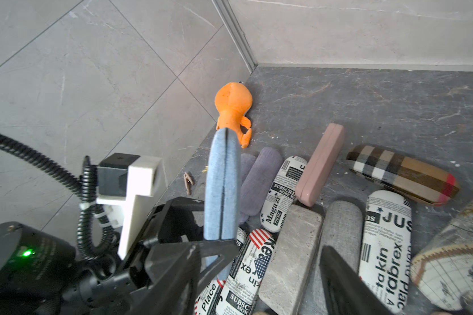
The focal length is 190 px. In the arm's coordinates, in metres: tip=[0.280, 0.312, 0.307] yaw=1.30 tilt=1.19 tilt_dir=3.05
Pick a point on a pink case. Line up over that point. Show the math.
Pink case: at (313, 179)
Spot straight below the gripper: (340, 295)
Error right in the image ≈ -0.002 m
Error up in the image ≈ 0.155 m
Image right, in the arm's axes = (cos(yaw), sin(yaw)) = (cos(1.30), sin(1.30)) = (0.267, 0.964)
Image up, in the arm's axes = (-sin(yaw), cos(yaw)) = (-0.964, 0.267)
Move = error right × image right + error up × image up = -0.002 × (0.267, 0.964) + 0.155 × (-0.964, 0.267) = (-0.150, 0.039) m
Target = tip + move = (0.280, 0.312) + (-0.150, 0.039) = (0.130, 0.351) m
Distance to move = √((-0.150)² + 0.039²) = 0.155 m
Already lined up (within 0.02 m)? 0.155 ≥ 0.02, so no
